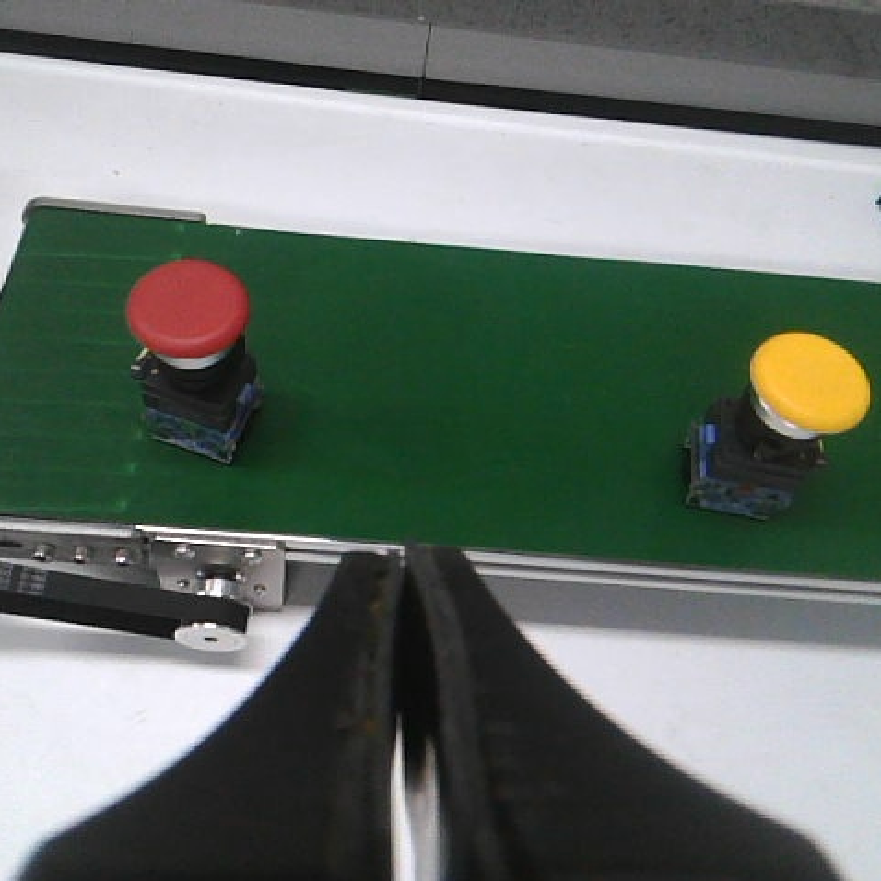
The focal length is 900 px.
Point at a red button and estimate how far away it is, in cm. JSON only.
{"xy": [188, 305], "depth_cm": 29.4}
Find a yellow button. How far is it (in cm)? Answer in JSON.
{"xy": [808, 378], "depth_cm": 29.6}
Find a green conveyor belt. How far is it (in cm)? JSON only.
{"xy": [467, 397], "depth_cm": 36.6}
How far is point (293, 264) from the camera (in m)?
0.393
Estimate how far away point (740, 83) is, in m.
0.554
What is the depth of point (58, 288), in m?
0.374
